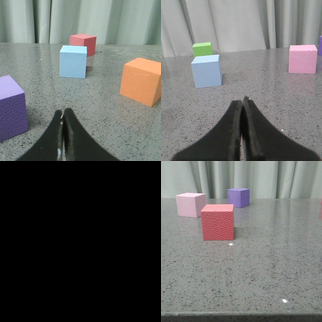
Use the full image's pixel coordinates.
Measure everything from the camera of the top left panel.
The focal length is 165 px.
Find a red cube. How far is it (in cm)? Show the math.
Position in the image: (83, 43)
Edge pixels: (69, 42), (95, 46)
Size in the image = sqrt((95 - 69)^2 + (46 - 42)^2) = 26 px
True size ≈ 8.6 cm
Depth = focal length * true size / size in the image = 165 * 8.6 / 26 = 54.6 cm
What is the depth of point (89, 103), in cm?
29.0
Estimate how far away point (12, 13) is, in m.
0.646
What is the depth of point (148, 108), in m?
0.279
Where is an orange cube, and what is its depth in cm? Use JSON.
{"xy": [145, 81], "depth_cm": 27.7}
